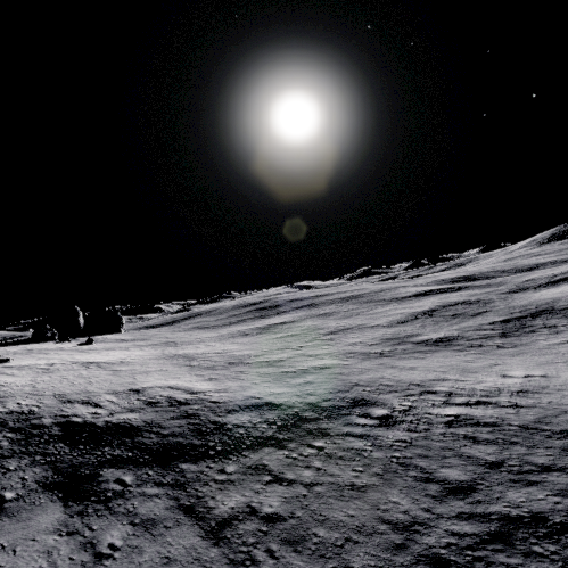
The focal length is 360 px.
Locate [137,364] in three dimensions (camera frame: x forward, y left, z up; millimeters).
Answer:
(38150, 14847, -8178)

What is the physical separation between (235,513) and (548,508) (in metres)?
10.1

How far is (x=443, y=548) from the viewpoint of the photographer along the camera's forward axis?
34.8 feet

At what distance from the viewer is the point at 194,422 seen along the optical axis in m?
21.6

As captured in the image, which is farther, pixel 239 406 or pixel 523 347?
pixel 523 347

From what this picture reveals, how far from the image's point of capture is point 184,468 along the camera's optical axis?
56.3 feet

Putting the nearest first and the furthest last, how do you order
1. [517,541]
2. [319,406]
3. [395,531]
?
[517,541] < [395,531] < [319,406]

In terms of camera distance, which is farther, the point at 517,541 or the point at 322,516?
the point at 322,516

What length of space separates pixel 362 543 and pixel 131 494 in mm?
9568

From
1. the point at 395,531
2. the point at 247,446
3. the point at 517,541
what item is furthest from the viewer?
the point at 247,446

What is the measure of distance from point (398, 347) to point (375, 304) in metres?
37.4

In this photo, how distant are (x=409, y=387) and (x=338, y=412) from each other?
511 cm

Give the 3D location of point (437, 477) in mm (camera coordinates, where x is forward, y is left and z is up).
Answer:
(13599, -5624, -7036)

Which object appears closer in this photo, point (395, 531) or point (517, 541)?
point (517, 541)

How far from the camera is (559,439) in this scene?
46.7 ft

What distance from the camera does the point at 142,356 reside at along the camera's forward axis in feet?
147

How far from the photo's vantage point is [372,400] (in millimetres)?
21631

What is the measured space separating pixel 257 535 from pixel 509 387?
15.3 metres

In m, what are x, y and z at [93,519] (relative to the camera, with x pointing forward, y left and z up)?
(14.29, 6.98, -8.67)

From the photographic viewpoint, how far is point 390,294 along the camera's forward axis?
78.6 metres

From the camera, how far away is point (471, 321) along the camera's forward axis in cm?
3893

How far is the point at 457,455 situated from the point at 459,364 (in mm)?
12029

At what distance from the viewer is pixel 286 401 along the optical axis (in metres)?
23.6
